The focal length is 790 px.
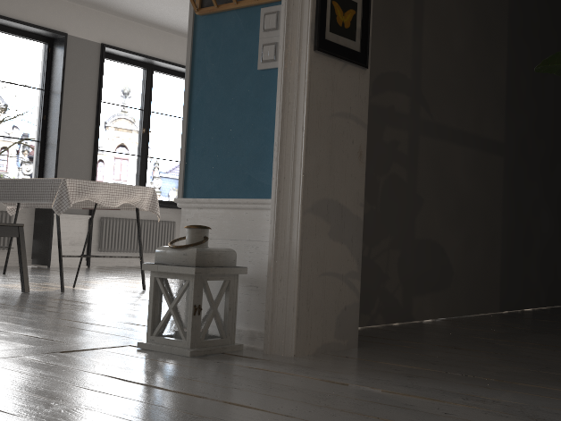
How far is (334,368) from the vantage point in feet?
9.09

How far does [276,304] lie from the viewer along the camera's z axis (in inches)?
120

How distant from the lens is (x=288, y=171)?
3.06 meters

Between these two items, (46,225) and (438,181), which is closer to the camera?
(438,181)

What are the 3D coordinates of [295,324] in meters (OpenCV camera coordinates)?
(0.06, 0.43, 3.00)

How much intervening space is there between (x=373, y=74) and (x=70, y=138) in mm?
5725

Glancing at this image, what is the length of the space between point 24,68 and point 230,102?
42829 mm

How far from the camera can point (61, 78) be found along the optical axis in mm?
8985

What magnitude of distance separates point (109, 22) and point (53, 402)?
8016 millimetres

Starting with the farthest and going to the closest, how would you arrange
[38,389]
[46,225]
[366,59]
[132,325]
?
[46,225] → [132,325] → [366,59] → [38,389]

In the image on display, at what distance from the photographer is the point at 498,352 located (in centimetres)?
334

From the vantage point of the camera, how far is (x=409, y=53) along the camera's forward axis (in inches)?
175

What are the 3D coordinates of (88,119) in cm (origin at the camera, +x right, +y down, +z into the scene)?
(-221, -106, 930)

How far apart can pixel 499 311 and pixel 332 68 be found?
114 inches

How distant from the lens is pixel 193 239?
10.1 ft

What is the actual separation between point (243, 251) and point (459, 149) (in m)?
2.19

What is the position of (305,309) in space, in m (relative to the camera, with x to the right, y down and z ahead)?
(0.10, 0.38, 3.05)

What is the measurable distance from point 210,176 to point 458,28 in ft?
7.57

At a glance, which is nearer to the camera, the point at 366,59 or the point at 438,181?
the point at 366,59

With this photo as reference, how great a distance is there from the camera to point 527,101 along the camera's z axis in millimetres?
5738

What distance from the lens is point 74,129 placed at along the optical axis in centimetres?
916

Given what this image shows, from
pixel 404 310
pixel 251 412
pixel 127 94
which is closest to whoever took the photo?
pixel 251 412

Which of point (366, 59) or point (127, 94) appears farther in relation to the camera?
point (127, 94)
